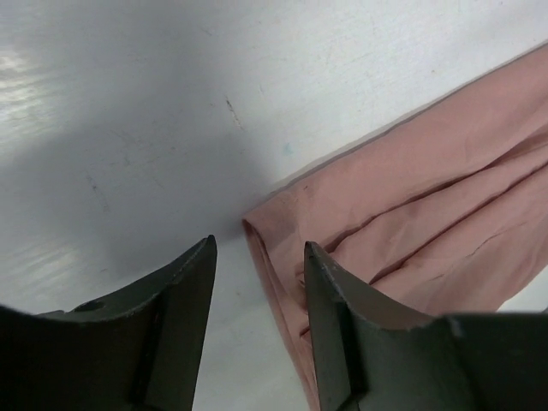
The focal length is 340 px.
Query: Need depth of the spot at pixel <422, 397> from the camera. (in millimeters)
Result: 40 millimeters
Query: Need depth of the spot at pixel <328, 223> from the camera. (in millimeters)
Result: 193 millimeters
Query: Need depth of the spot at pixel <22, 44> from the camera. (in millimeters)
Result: 106 millimeters
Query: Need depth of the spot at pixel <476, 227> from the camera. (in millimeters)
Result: 261 millimeters
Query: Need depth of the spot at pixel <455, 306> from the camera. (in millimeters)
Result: 285 millimeters
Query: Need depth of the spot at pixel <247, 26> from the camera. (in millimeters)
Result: 136 millimeters
